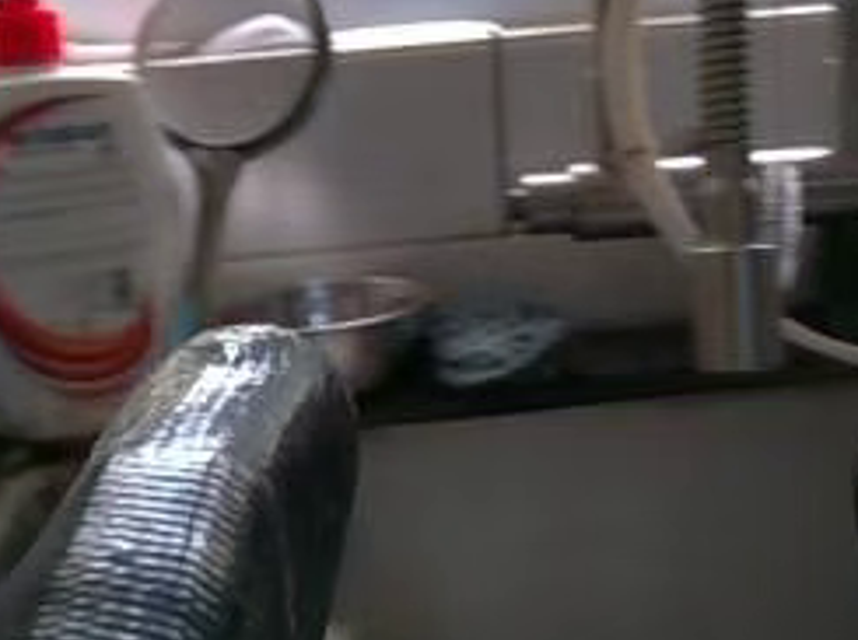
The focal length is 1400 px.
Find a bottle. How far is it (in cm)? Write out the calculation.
Position in the image: (50, 187)
Endpoints: (44, 5), (72, 438)
Size in the image = sqrt((72 - 44)**2 + (438 - 5)**2) = 434 px
True size ~ 16.0 cm
Depth = focal length * true size / size in the image = 1400 * 16.0 / 434 = 51.6 cm
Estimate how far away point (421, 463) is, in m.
0.544
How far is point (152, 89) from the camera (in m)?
0.550
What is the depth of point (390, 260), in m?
0.578
